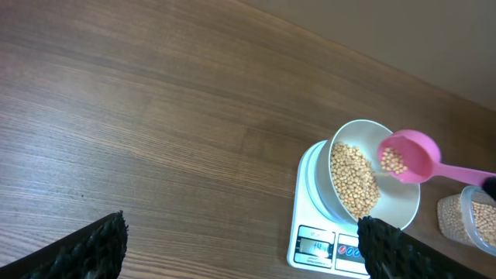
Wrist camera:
Aligning with the scale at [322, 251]. Lateral correction? Vertical correction? Move the gripper 115 mm to the right and 253 mm down.
Give me the fingertip distance to the bowl at [362, 132]. 372 mm away.
How should I move, left or right, to get my gripper in line with the pink scoop? Right, that's it.
